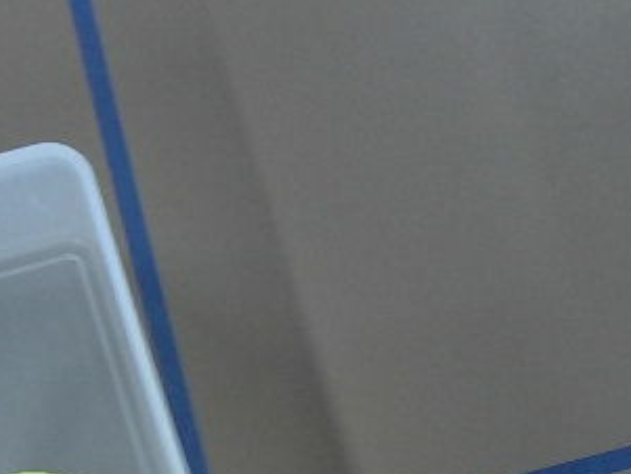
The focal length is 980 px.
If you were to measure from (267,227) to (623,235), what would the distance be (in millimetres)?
168

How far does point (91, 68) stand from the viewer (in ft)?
1.463

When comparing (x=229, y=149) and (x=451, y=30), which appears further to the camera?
(x=451, y=30)

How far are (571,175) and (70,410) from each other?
25.4 cm

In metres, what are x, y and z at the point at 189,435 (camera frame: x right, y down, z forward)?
(-0.054, 0.086, 0.415)

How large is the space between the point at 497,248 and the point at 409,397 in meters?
0.081

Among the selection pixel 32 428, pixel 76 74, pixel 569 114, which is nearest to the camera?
pixel 32 428

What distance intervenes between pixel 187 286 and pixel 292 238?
5.2 centimetres

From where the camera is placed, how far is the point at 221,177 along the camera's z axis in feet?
1.454

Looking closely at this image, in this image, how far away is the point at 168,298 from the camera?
1.401 feet

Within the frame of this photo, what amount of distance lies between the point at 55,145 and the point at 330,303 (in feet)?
0.453

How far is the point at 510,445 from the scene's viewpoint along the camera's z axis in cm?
43.4

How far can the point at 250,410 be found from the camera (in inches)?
16.58

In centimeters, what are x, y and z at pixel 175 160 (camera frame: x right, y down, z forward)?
(-6.3, -3.4, 44.2)

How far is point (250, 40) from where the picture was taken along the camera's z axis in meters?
0.460

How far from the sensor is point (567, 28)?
0.484 metres

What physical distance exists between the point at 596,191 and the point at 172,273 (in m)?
0.202

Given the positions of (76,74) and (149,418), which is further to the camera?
(76,74)

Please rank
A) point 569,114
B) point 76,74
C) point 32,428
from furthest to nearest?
1. point 569,114
2. point 76,74
3. point 32,428

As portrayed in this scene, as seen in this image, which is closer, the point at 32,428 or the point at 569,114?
the point at 32,428

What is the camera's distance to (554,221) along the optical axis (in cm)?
46.1

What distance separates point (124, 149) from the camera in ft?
1.442

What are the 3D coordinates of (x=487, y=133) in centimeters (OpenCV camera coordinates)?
(8.1, -4.8, 46.6)
